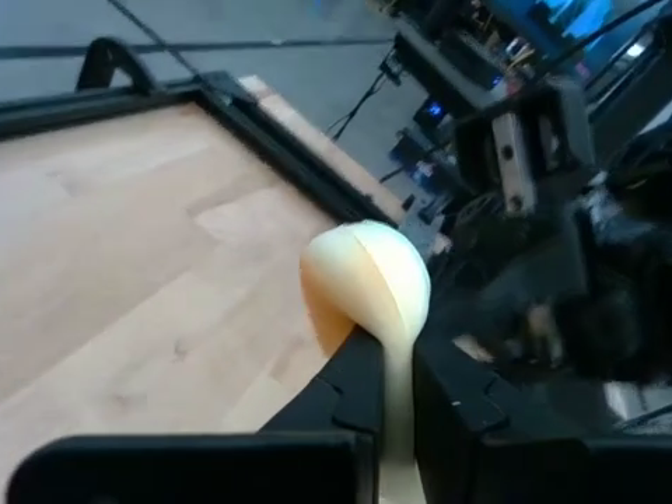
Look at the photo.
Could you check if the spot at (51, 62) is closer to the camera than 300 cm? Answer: yep
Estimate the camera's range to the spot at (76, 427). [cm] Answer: 23.7 cm
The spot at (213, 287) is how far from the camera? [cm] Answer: 35.6 cm
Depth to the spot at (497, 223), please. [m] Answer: 0.179 m
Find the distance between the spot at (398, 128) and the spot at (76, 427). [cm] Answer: 364.5 cm
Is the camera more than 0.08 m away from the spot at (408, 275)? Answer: yep
